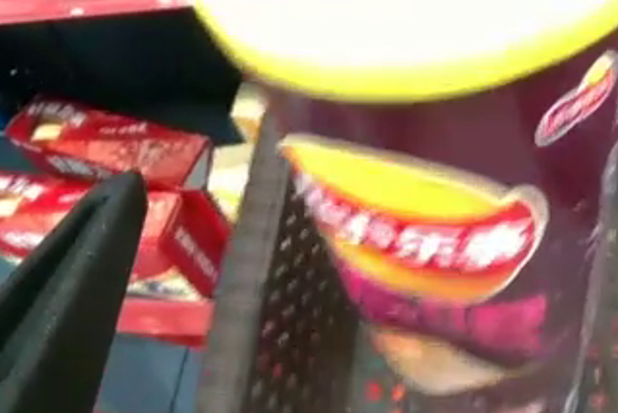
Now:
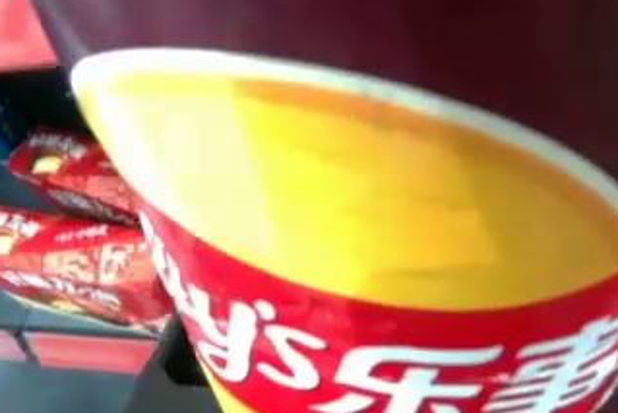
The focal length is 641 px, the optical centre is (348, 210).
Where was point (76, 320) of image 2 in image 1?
hidden
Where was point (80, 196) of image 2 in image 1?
[81, 162]
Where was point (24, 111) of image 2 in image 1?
[12, 86]
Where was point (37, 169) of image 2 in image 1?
[37, 136]
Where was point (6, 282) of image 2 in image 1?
[7, 244]
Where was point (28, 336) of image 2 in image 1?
hidden
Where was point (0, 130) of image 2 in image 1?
out of view
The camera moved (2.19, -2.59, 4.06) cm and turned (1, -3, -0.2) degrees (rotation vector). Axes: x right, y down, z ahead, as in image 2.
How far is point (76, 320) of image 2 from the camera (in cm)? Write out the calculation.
Same point in image 1: hidden, so can't triangulate
Depth by eye ≈ 67.1 cm
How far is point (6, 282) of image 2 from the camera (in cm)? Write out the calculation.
Same point in image 1: (7, 244)
Lens distortion: small
With the camera's turn undone = (7, 244) rotated by (-1, 3, 0.2) degrees = (48, 253)
Parallax in x = 48 - 6 = 42 px
Pixels from centre = 48 - 348 = -300 px
Depth = (focal length * move right - pixels from centre * move ahead) / parallax = (641 * 2.19 - (-300) * 4.06) / 42 = (1403.79 - (-1218)) / 42 = 2621.79 / 42 = 62.4 cm
